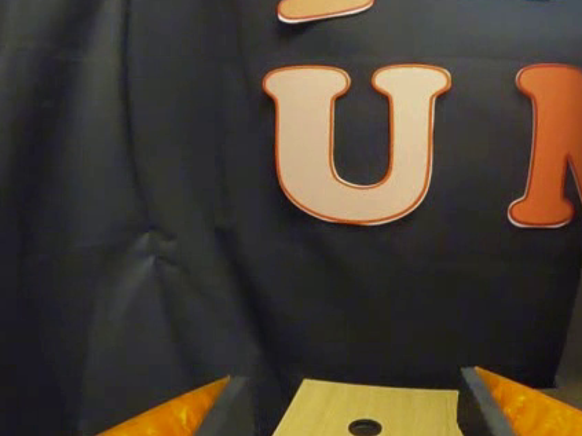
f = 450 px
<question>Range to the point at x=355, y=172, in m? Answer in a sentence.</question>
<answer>The estimated depth of the point at x=355, y=172 from the camera is 0.777 m.</answer>
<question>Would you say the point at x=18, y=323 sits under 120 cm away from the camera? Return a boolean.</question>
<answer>true</answer>
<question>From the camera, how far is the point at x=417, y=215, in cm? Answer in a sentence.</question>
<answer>The z-distance from the camera to the point at x=417, y=215 is 75.5 cm.</answer>
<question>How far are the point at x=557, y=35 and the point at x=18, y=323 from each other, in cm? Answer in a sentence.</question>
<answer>The 3D distance between the point at x=557, y=35 and the point at x=18, y=323 comes to 108.2 cm.</answer>
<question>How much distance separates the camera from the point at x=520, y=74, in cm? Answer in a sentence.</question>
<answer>The distance between the lens and the point at x=520, y=74 is 63.5 cm.</answer>
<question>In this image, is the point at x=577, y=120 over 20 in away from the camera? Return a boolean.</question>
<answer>true</answer>
